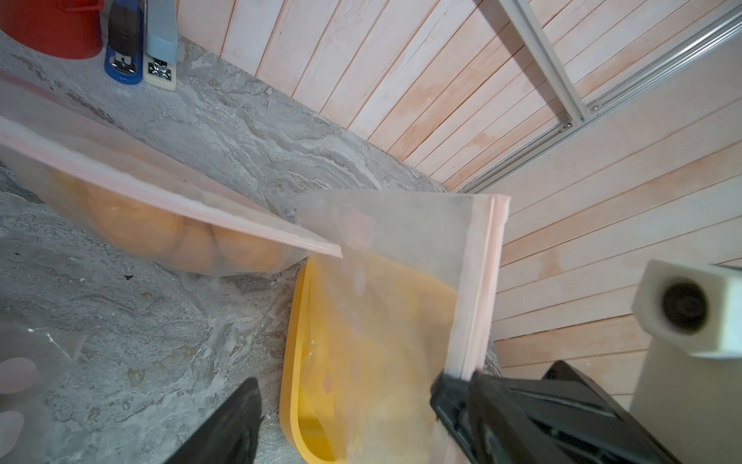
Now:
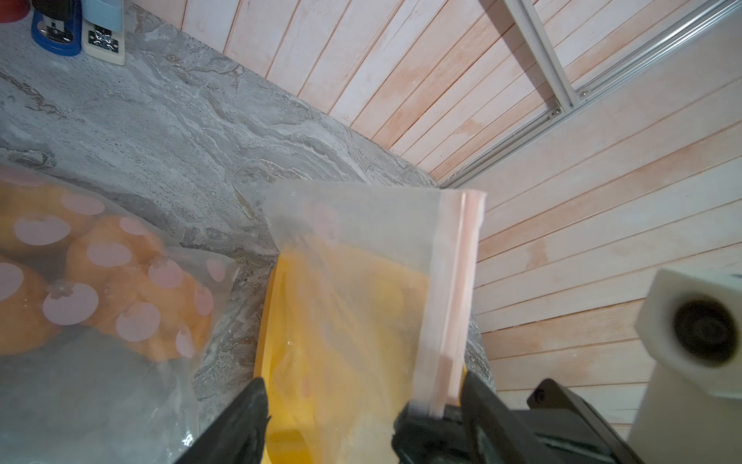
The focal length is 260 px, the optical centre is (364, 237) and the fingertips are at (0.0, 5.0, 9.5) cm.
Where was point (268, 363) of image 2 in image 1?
[299, 354]
